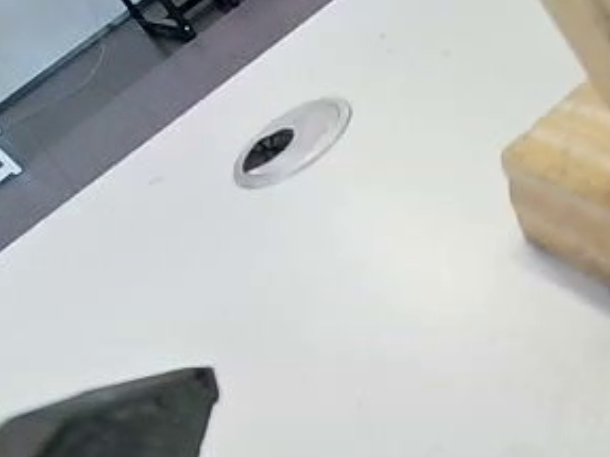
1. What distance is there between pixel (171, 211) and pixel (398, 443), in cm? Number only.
22.0
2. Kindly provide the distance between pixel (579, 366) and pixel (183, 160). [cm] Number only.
28.8
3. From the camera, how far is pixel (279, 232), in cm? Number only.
28.6
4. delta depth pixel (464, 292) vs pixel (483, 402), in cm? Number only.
3.7
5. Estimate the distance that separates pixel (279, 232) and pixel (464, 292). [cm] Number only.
10.8
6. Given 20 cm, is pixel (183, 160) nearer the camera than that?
Nope
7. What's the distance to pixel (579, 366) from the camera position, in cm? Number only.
15.2
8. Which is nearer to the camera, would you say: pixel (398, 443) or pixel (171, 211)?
pixel (398, 443)
